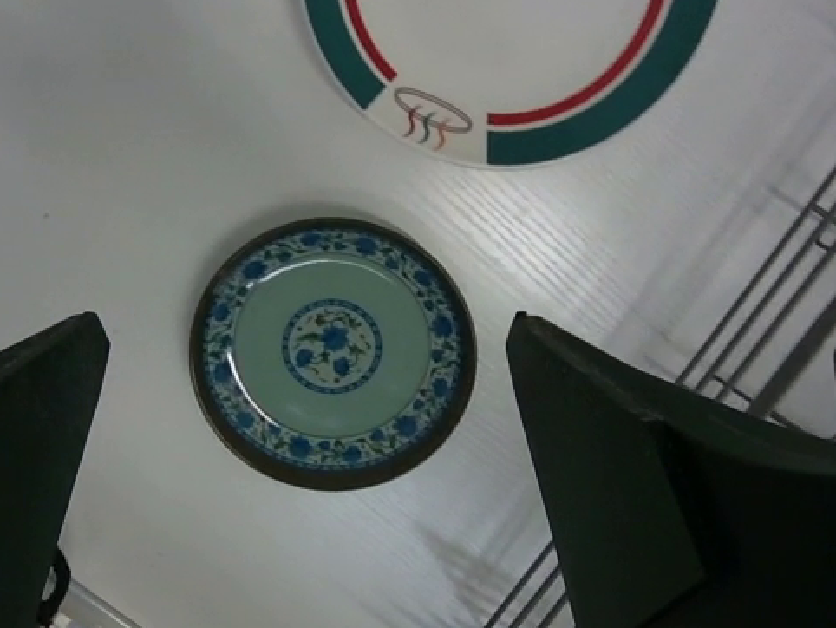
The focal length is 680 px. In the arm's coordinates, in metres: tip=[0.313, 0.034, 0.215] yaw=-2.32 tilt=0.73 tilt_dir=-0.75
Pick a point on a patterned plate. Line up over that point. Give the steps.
Patterned plate: pixel (333, 339)
Going straight down, the gripper lands at: (318, 226)
Offset right in the image ~ 0.008 m
Offset up in the image ~ -0.064 m
Image right, in the arm's axes = (cos(yaw), sin(yaw)) = (cos(-2.32), sin(-2.32)) = (-0.681, -0.732)
Image up, in the arm's axes = (-sin(yaw), cos(yaw)) = (0.732, -0.681)
Move = offset right * image right + offset up * image up = 0.008 * (-0.681, -0.732) + (-0.064) * (0.732, -0.681) = (-0.052, 0.038) m
Goal = tip + move = (0.313, 0.034) + (-0.052, 0.038) = (0.261, 0.072) m
Distance to move = sqrt((-0.052)**2 + 0.038**2) = 0.064 m
Lined up to begin with (within 0.02 m)? 0.064 >= 0.02, so no
